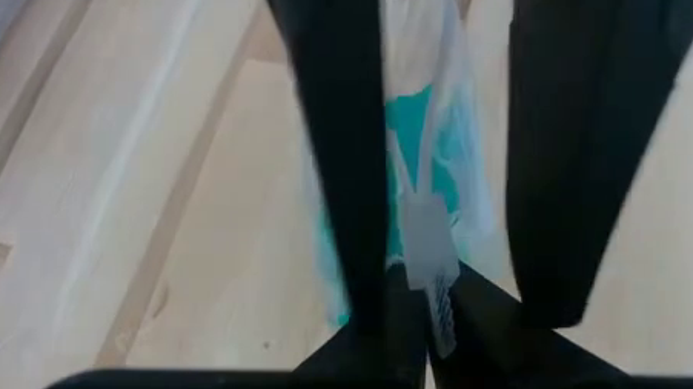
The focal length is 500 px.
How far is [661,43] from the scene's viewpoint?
63 mm

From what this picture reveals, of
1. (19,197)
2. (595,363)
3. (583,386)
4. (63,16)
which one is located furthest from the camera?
(63,16)

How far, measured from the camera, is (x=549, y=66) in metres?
0.08

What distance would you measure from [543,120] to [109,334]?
0.794 feet

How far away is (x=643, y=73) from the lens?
64mm

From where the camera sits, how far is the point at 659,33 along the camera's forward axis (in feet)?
0.21

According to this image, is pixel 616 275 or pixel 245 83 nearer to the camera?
pixel 616 275

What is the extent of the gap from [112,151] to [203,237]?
8.0 centimetres

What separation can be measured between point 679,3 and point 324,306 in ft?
0.68

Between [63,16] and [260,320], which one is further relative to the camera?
[63,16]

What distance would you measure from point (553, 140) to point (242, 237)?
20.9 cm

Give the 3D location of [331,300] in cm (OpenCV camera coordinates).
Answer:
(-0.7, 5.2, 24.6)

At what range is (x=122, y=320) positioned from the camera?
253mm

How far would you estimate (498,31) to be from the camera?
11.58 inches

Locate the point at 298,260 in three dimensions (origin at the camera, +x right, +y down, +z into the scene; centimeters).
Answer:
(-2.4, 3.4, 25.5)

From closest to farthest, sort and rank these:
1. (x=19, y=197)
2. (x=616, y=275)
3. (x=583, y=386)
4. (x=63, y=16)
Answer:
(x=583, y=386) < (x=616, y=275) < (x=19, y=197) < (x=63, y=16)

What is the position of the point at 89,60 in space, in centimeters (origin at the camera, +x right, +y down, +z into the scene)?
(-16.2, -8.5, 31.8)

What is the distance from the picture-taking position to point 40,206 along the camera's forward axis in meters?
0.28

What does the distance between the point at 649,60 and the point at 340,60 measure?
0.04 m

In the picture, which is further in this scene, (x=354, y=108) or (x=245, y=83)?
(x=245, y=83)

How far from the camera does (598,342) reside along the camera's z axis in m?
0.23

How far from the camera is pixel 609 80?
2.53 inches
